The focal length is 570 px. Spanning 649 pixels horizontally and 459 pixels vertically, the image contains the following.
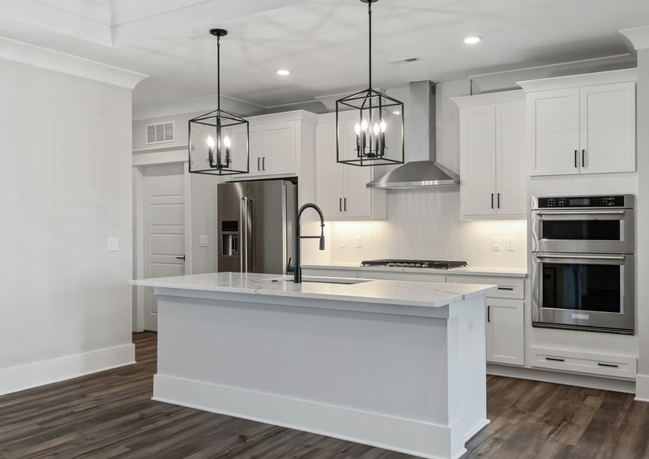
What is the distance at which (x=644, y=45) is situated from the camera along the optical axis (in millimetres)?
4132

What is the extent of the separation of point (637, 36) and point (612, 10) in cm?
51

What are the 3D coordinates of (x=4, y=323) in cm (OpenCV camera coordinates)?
(-240, 71, 430)

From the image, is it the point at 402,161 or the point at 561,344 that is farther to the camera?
the point at 561,344

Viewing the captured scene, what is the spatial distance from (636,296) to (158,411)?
355cm

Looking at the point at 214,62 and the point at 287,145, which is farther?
the point at 287,145

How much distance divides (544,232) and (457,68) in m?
1.67

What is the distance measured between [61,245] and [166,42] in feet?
6.04

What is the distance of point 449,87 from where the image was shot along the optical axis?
5.62 meters

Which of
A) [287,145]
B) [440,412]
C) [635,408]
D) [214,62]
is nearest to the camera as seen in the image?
[440,412]

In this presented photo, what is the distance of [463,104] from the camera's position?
5205 millimetres

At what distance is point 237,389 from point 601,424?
2.33 m

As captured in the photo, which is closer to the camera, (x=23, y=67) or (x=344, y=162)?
(x=344, y=162)

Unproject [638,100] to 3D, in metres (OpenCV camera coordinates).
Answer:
(2.30, -0.94, 4.18)

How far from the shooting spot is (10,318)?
434cm

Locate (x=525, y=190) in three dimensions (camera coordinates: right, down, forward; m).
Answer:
(1.72, -0.34, 4.88)

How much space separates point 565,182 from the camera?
4569 mm

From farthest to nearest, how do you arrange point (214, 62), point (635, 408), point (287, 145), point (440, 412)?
point (287, 145)
point (214, 62)
point (635, 408)
point (440, 412)

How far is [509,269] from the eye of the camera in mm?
5159

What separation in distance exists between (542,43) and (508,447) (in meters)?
3.04

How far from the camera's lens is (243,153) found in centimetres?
414

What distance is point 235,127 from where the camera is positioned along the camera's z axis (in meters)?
3.85

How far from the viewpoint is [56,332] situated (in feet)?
15.3
